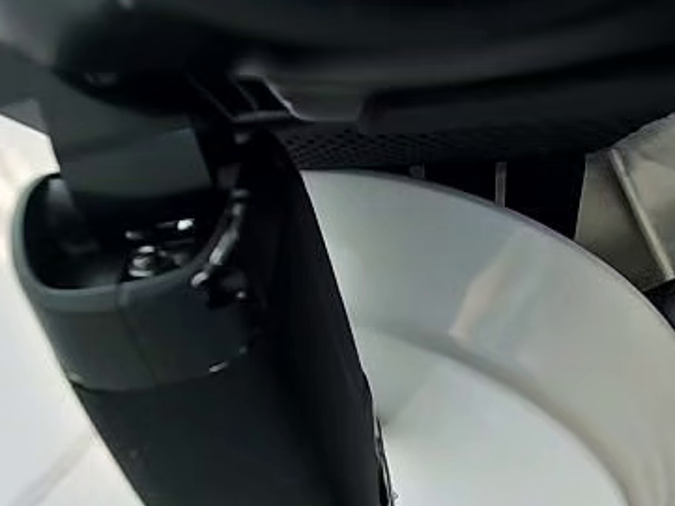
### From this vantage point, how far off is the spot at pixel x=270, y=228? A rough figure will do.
About 6 centimetres.

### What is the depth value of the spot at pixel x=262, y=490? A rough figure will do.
About 7 centimetres.

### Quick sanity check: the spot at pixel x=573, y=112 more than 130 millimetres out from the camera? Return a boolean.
False

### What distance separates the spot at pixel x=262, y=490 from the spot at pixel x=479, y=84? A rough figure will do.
About 5 centimetres.

